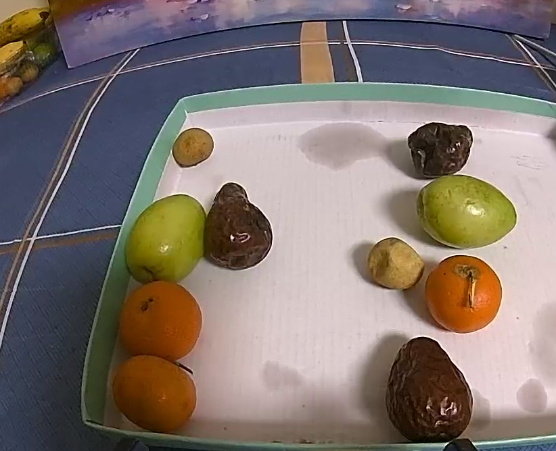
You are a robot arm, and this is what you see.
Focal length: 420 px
the spot at (80, 183) camera distance - 293 millimeters
the spot at (414, 327) distance to camera - 183 millimeters
distance from camera to the spot at (101, 121) - 342 millimeters
farther from camera (the spot at (355, 311) vs the spot at (302, 70)) - the spot at (302, 70)
the spot at (245, 160) depth estimate - 273 millimeters
